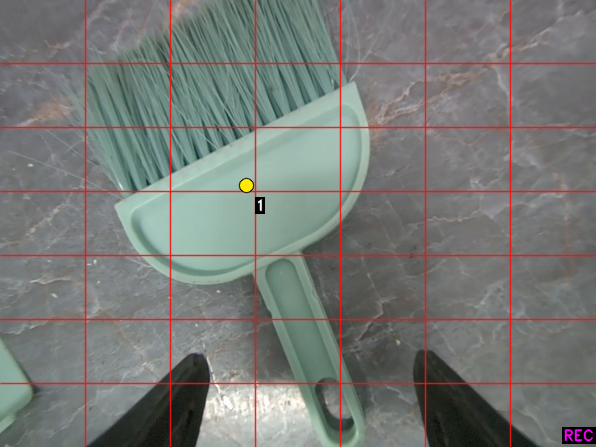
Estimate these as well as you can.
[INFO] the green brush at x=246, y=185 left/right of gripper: Left.
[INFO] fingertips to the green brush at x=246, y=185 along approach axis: 0.05 m.
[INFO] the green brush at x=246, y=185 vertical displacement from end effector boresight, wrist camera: Up 0.05 m.
